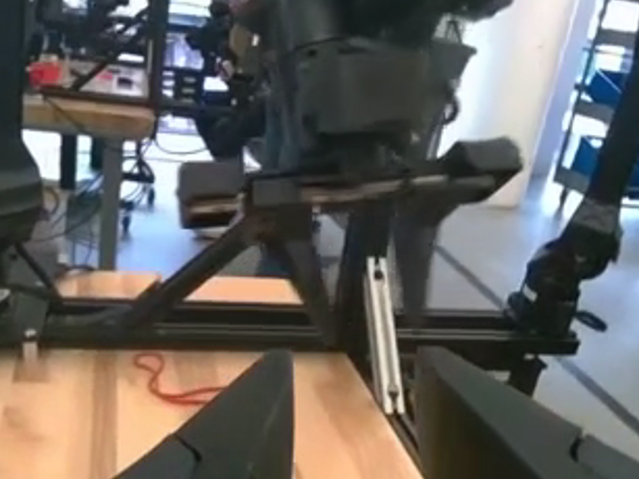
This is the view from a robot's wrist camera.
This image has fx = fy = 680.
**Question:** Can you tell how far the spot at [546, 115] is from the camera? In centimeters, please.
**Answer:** 458.6 centimetres

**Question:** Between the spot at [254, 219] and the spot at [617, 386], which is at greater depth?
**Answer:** The spot at [617, 386]

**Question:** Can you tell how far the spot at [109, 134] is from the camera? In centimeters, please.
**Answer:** 179.2 centimetres

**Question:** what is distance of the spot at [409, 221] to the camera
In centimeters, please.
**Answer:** 36.4 centimetres

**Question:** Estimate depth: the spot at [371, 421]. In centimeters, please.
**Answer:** 58.9 centimetres

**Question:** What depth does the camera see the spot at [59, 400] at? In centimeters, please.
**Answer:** 54.3 centimetres

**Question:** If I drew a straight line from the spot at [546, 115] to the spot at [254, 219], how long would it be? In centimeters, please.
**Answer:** 459.0 centimetres

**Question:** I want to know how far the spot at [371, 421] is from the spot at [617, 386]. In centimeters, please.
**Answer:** 233.6 centimetres

